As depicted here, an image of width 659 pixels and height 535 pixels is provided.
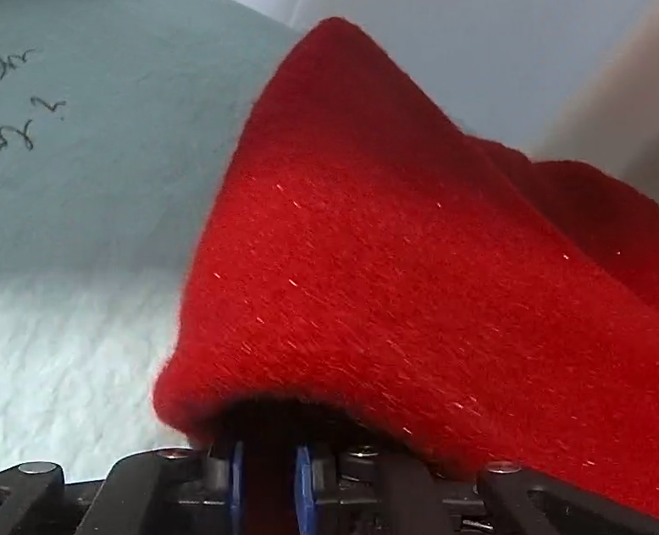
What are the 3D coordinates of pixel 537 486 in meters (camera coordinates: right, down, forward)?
(0.032, 0.033, 0.090)

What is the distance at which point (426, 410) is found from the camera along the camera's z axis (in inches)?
4.28

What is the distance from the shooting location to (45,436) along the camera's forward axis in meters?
0.150

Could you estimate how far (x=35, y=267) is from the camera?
182mm

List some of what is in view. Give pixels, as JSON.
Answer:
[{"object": "red sweater", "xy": [430, 288]}]

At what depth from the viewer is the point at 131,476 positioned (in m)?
0.089

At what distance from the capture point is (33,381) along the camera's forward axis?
0.159 metres

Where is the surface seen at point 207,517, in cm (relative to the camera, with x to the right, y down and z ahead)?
(-1.8, 3.9, 9.3)

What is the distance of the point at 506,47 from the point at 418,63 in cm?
5.4

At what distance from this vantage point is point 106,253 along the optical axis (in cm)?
19.7

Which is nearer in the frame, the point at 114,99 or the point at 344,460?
the point at 344,460

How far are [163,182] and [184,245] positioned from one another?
31mm

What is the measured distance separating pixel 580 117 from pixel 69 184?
28.0 centimetres

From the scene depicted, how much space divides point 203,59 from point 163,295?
0.144 m

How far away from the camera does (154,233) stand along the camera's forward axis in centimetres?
21.1

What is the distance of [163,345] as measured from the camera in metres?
0.183

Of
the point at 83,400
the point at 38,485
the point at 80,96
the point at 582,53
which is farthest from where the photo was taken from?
the point at 582,53

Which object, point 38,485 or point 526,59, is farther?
point 526,59
